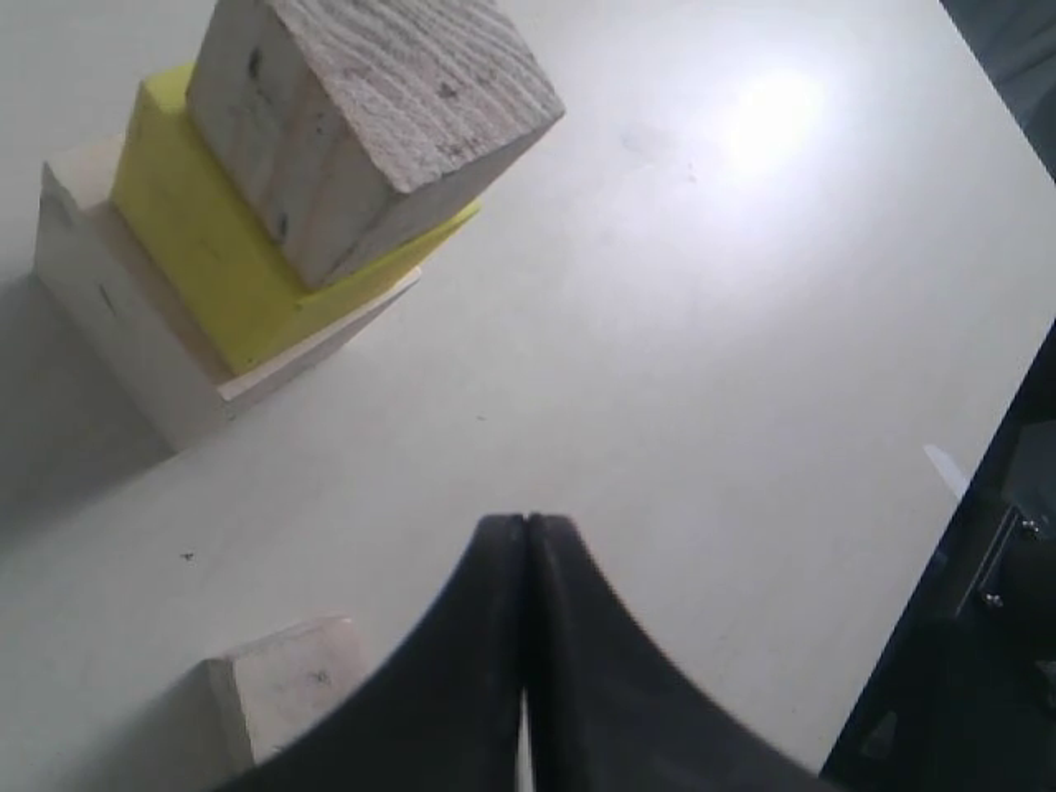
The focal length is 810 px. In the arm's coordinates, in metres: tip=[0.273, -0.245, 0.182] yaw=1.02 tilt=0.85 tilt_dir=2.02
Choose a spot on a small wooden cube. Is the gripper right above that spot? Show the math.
Small wooden cube: at (357, 119)
Going straight down, the gripper lands at: (221, 609)
Error right in the picture ≈ -0.027 m (as if seen from straight overhead; perspective puts the point's pixel right of the landing spot)
Error up in the picture ≈ 0.077 m
Picture right, in the arm's axes = (cos(yaw), sin(yaw)) = (cos(1.02), sin(1.02)) = (0.523, 0.852)
Picture up, in the arm's axes = (-sin(yaw), cos(yaw)) = (-0.852, 0.523)
Move = error right × picture right + error up × picture up = -0.027 × (0.523, 0.852) + 0.077 × (-0.852, 0.523) = (-0.080, 0.017) m
New position = tip + move = (0.273, -0.245) + (-0.080, 0.017) = (0.193, -0.228) m
Length of the move = √((-0.080)² + 0.017²) = 0.082 m
Lined up (within 0.02 m)? 0.082 ≥ 0.02, so no
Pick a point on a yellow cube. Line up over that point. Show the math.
Yellow cube: at (188, 215)
Going straight down, the gripper lands at: (221, 609)
Error right in the picture ≈ -0.043 m
Error up in the picture ≈ 0.086 m
Picture right, in the arm's axes = (cos(yaw), sin(yaw)) = (cos(1.02), sin(1.02)) = (0.523, 0.852)
Picture up, in the arm's axes = (-sin(yaw), cos(yaw)) = (-0.852, 0.523)
Move = error right × picture right + error up × picture up = -0.043 × (0.523, 0.852) + 0.086 × (-0.852, 0.523) = (-0.096, 0.008) m
New position = tip + move = (0.273, -0.245) + (-0.096, 0.008) = (0.177, -0.237) m
Length of the move = √((-0.096)² + 0.008²) = 0.096 m
Lined up to begin with (within 0.02 m)? 0.096 ≥ 0.02, so no
